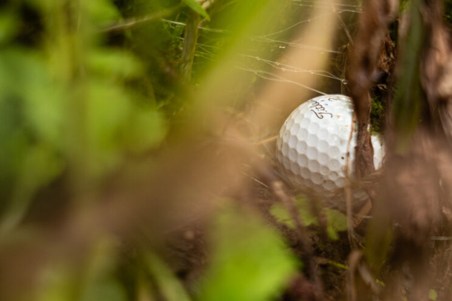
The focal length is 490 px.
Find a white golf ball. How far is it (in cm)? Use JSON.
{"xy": [322, 145], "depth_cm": 19.9}
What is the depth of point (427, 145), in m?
0.12
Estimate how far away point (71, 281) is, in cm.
9.5
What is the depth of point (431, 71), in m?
0.12
